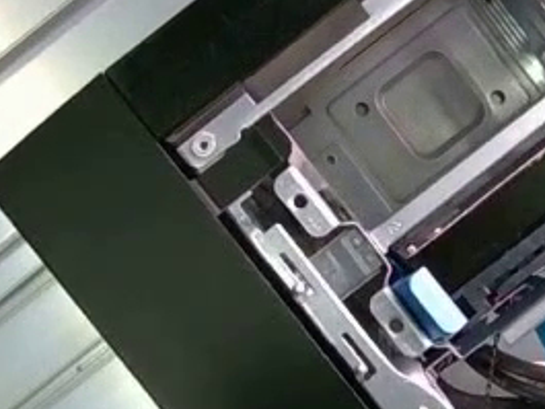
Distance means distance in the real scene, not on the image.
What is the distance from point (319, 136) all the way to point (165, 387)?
18.7 centimetres

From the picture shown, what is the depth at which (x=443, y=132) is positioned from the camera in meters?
0.342

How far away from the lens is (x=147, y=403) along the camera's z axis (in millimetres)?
358

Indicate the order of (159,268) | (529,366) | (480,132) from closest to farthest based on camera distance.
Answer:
(159,268) → (529,366) → (480,132)

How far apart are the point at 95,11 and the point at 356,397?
0.246 metres

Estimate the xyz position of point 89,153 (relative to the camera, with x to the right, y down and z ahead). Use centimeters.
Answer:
(-3.8, -1.1, 18.0)

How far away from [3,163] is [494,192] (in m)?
0.110

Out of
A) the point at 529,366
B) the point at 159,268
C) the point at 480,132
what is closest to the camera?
the point at 159,268

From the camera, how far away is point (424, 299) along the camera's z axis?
0.180m

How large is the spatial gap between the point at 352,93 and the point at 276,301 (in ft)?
0.611

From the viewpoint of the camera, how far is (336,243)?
19.3 centimetres

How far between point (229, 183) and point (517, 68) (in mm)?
200

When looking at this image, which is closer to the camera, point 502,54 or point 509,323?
point 509,323

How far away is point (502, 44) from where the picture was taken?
0.339m

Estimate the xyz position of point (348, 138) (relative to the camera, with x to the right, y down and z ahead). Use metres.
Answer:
(0.033, -0.028, 0.346)

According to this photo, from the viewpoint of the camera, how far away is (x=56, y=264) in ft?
0.594

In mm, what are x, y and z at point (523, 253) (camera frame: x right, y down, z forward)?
(60, 12, 188)

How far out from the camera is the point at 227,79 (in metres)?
0.177

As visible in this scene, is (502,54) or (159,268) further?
(502,54)

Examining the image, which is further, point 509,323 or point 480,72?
point 480,72

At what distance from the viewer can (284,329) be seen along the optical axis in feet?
0.573

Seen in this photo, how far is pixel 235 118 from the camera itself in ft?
0.601

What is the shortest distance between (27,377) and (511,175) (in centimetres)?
25.2
